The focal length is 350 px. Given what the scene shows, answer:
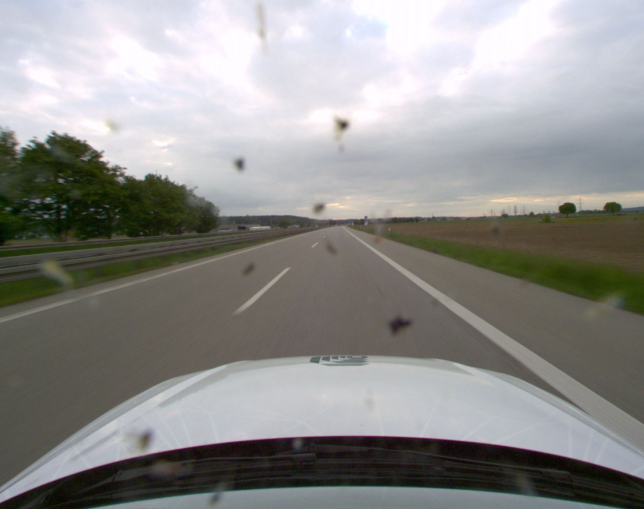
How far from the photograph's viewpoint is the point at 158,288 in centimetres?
933

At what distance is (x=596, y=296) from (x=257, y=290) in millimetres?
7301

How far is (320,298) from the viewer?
7.60 metres

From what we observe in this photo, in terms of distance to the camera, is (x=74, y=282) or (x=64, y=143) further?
(x=64, y=143)

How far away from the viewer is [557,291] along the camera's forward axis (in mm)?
7781

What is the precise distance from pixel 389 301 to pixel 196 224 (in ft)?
220

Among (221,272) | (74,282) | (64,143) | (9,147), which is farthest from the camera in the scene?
(64,143)

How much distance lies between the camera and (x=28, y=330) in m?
5.72

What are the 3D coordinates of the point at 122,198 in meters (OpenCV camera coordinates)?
(-23.79, -6.78, 42.65)

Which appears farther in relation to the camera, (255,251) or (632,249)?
(632,249)

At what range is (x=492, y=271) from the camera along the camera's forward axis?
1113 centimetres

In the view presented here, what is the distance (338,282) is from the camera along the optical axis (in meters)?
9.59

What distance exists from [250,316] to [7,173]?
3387 centimetres

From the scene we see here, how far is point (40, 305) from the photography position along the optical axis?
25.1 ft

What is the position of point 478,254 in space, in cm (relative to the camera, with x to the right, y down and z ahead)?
(628, -2, 1393)

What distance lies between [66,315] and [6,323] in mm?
797

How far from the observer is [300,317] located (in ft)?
20.1

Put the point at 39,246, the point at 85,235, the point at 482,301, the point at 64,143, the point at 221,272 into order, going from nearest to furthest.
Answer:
the point at 482,301 → the point at 221,272 → the point at 39,246 → the point at 64,143 → the point at 85,235

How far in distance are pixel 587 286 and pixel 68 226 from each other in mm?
44515

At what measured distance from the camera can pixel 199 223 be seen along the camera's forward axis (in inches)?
2727

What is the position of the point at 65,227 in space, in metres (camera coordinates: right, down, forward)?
(-27.28, -2.96, 38.50)

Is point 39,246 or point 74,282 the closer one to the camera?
point 74,282

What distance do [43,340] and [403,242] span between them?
80.3 feet
